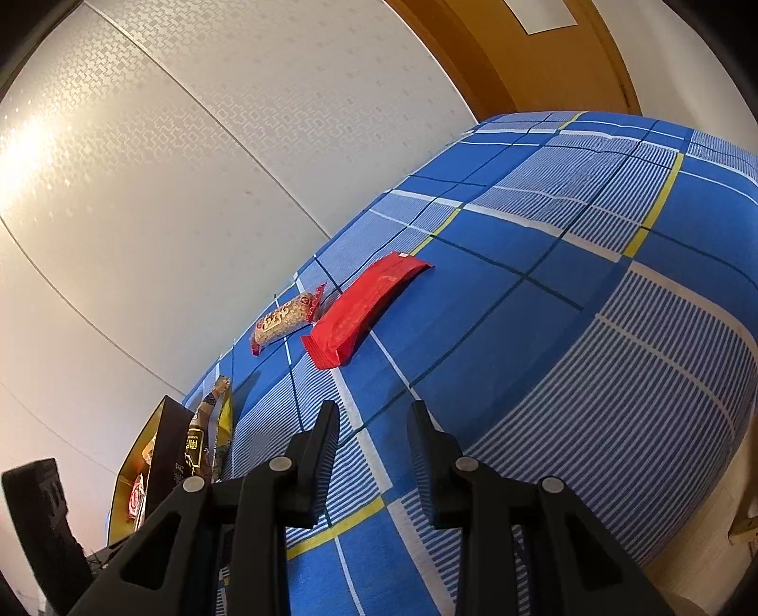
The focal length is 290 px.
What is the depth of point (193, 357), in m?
0.445
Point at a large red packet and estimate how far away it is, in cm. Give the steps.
Position in the image: (346, 323)
Edge pixels: (313, 361), (411, 256)
Size in pixels = sqrt((411 - 313)^2 + (361 - 256)^2) = 144 px
True size ≈ 11.6 cm
Depth = focal length * true size / size in pixels = 290 * 11.6 / 144 = 23.4 cm
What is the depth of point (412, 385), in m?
0.159
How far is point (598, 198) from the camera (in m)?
0.141
